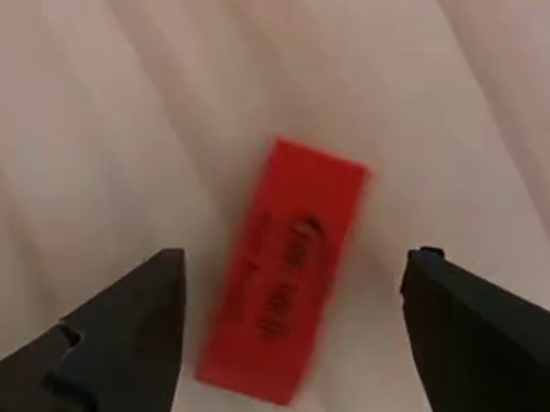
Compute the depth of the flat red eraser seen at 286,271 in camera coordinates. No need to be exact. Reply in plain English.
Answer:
Looks like 11 centimeters.
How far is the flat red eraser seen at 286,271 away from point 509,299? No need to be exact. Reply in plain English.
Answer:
~4 centimeters
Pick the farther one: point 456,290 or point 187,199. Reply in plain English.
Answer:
I'd go with point 187,199.
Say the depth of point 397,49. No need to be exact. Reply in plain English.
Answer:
Around 12 centimeters.
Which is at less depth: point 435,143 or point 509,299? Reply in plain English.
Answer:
That's point 509,299.
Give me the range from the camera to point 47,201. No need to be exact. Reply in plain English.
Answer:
It's about 11 centimeters away.
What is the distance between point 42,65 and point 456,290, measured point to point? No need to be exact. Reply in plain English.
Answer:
Roughly 8 centimeters.
